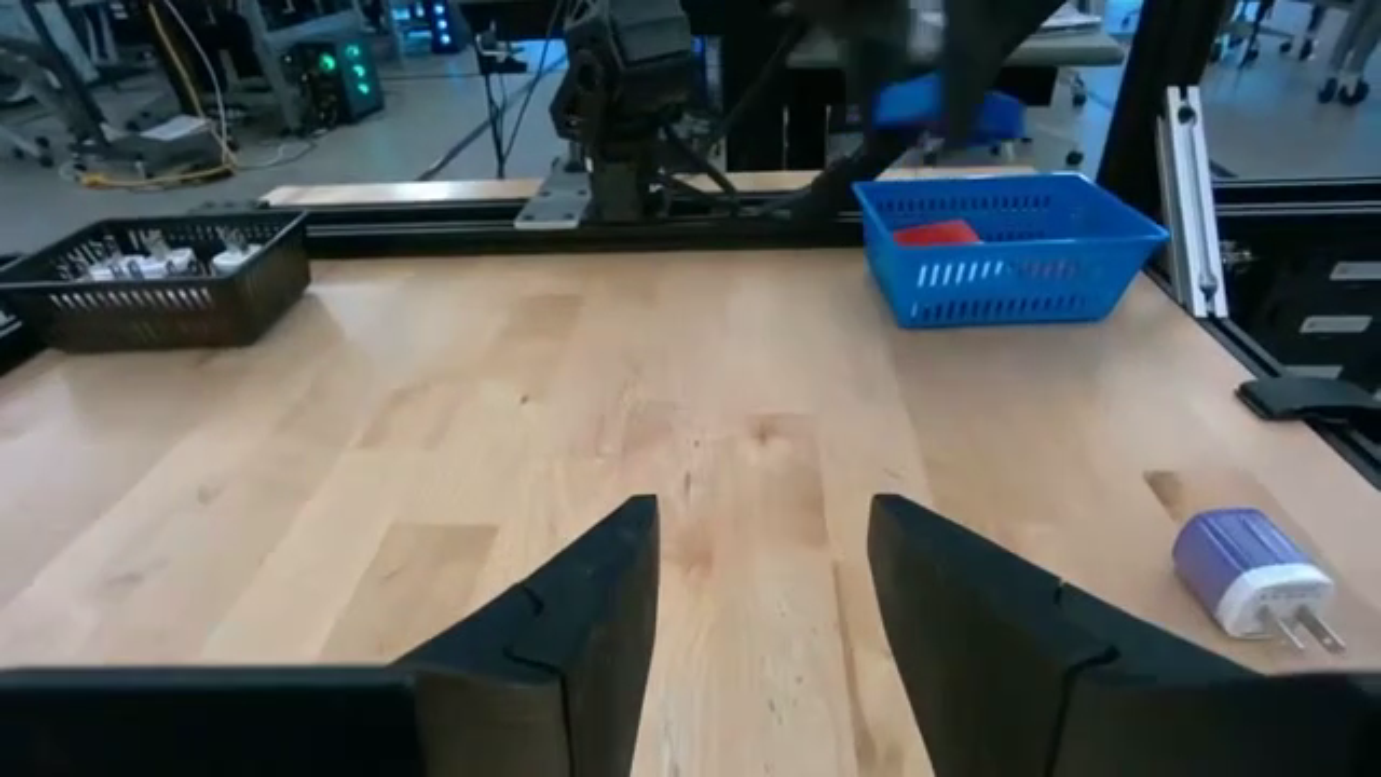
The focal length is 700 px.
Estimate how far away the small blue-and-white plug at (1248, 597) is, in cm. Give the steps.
True span ~ 3.6 cm
Edges: (1219, 625), (1302, 549)
Apparent span = sqrt((1302 - 1219)**2 + (625 - 549)**2) = 113 px
Distance from the camera = focal length * true span / apparent span = 700 * 3.6 / 113 = 22.3 cm
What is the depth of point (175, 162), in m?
3.412
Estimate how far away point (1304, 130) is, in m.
2.964
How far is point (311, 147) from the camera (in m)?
3.677
